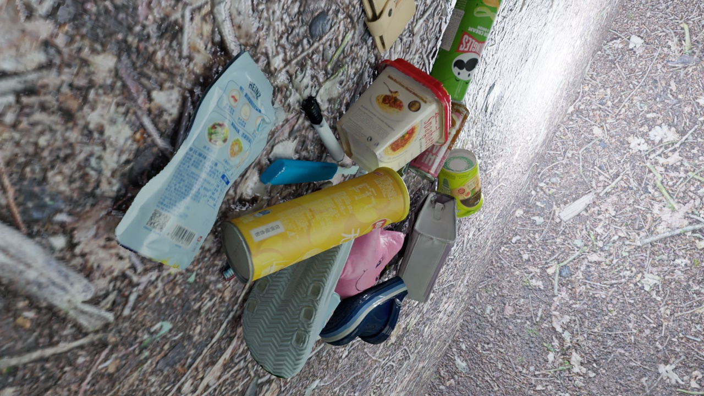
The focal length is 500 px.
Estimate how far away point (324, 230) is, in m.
0.534
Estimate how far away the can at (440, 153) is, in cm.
92.4
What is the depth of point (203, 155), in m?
0.430
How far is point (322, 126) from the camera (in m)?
0.603
